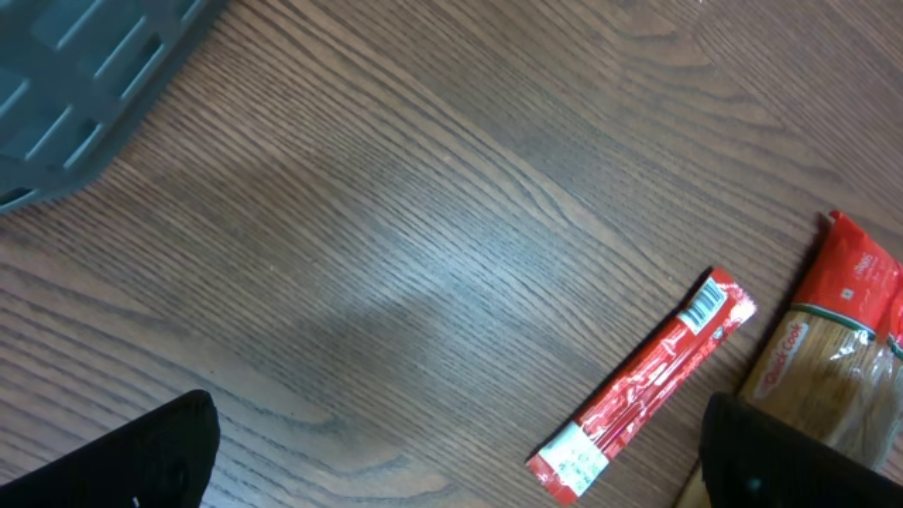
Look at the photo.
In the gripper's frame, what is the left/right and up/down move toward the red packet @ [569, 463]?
Move 0.061 metres to the right and 0.129 metres down.
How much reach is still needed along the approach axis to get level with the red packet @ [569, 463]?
Close to 0.094 metres.
